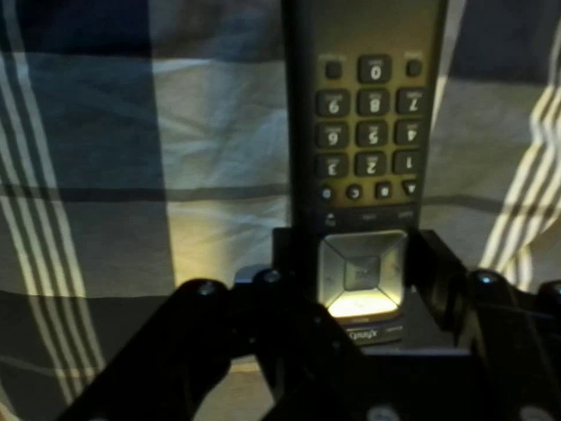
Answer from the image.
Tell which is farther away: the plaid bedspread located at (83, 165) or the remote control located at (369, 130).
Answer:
the plaid bedspread
